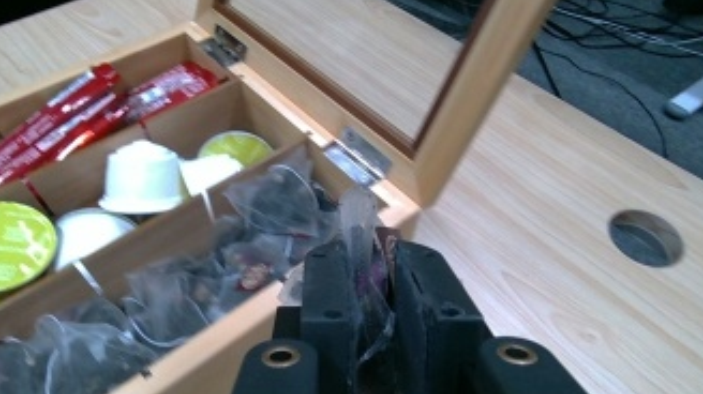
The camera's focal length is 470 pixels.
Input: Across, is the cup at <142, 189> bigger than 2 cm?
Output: Yes
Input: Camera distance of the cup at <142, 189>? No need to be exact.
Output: That's 0.25 m.
